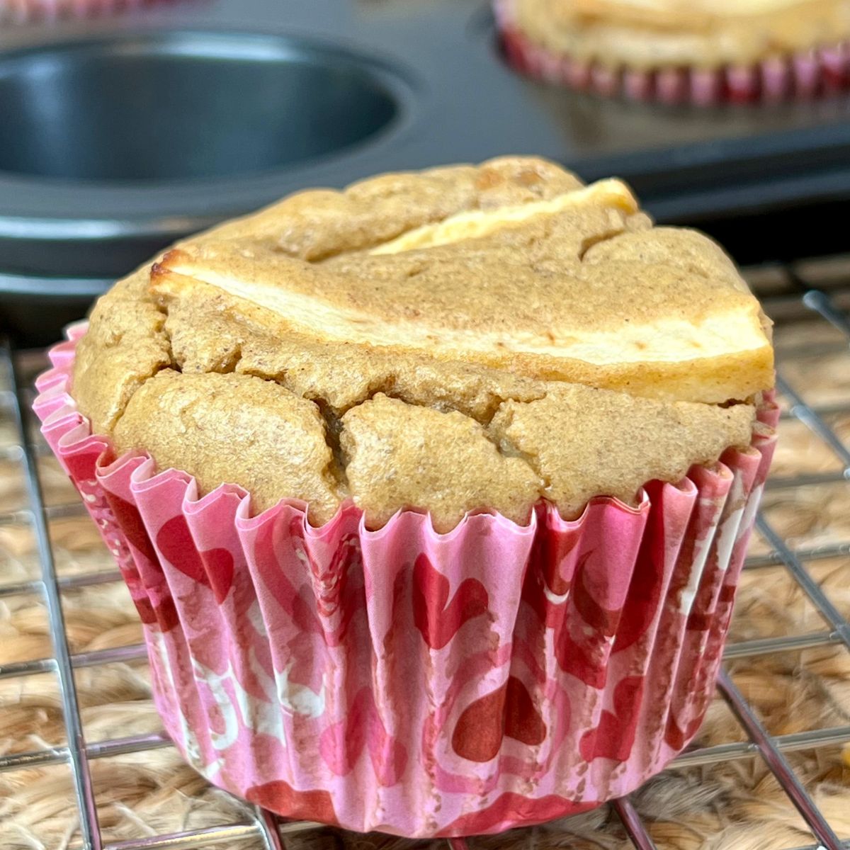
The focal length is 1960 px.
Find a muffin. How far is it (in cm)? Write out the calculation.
Pixel: (428, 489)
Endpoints: (86, 505), (764, 474)
Size in pixels = sqrt((764 - 86)**2 + (505 - 474)**2) = 679 px
Real size ~ 6.6 cm
Distance = focal length * real size / size in pixels = 1960 * 6.6 / 679 = 19.1 cm
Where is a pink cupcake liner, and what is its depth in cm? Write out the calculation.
Pixel: (421, 637)
Endpoints: (141, 611), (717, 667)
Size in pixels = sqrt((717 - 141)**2 + (667 - 611)**2) = 579 px
Real size ~ 5.6 cm
Distance = focal length * real size / size in pixels = 1960 * 5.6 / 579 = 19.0 cm
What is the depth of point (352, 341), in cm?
18.9
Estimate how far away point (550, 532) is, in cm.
17.9
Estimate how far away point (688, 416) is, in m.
0.18
